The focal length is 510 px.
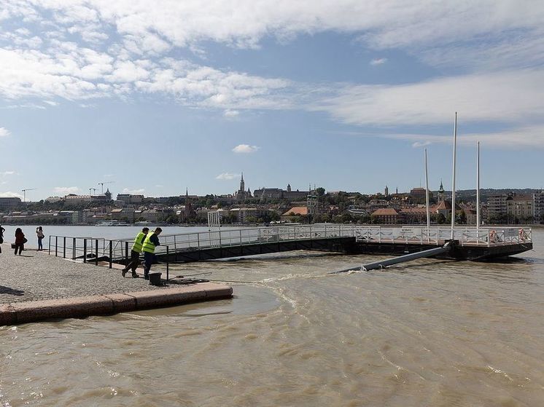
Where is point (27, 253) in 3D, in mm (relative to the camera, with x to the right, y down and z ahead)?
(-12850, 2643, 26781)

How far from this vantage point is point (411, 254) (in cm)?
2856

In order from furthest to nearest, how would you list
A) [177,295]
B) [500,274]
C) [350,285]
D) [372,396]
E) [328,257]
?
[328,257] > [500,274] > [350,285] > [177,295] > [372,396]

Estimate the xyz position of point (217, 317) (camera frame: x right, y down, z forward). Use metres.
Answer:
(-1.18, 2.50, 11.12)

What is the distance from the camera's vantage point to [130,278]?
50.6 ft

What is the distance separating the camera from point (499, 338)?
33.1 feet

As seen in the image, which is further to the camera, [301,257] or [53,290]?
[301,257]

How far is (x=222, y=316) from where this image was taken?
11289 mm

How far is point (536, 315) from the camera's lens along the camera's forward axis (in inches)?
499

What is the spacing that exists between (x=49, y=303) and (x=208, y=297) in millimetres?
3887

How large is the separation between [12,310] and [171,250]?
20818 millimetres

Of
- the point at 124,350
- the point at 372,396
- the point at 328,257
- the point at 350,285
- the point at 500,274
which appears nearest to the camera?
the point at 372,396

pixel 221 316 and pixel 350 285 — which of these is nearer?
pixel 221 316

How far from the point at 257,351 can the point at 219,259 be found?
24773 mm

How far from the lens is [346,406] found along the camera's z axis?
6199mm

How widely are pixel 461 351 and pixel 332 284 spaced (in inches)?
381

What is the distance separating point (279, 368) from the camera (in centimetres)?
766

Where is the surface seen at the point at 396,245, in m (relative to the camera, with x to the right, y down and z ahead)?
(8.43, 2.82, 34.56)

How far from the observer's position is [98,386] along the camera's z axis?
670cm

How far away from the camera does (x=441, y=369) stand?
25.6 feet

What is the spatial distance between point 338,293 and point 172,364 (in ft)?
30.5

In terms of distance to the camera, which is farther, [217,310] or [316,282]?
[316,282]

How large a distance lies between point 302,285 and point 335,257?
54.2ft
